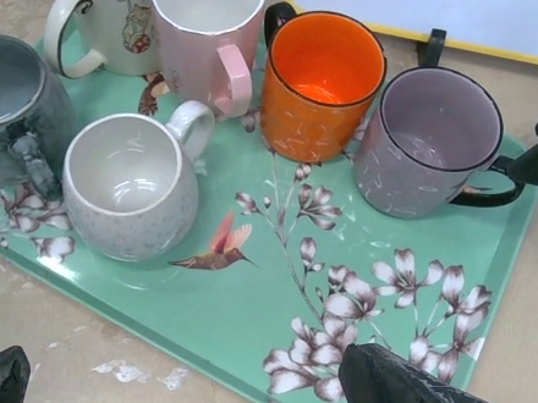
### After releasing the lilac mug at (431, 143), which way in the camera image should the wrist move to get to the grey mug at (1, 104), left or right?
Left

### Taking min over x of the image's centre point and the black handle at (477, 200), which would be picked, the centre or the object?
The centre

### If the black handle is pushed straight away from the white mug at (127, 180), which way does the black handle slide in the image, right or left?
Right

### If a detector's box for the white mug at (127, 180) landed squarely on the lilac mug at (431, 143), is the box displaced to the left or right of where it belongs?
Right

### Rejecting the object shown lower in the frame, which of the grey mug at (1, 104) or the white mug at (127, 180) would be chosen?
The grey mug

